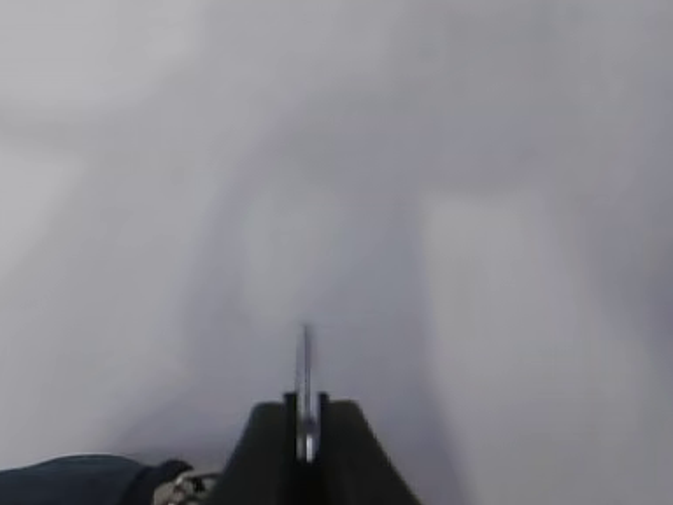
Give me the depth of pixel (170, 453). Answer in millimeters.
266 mm.
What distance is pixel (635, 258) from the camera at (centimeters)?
24.3 cm.
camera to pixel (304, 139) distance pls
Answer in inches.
11.0 in.
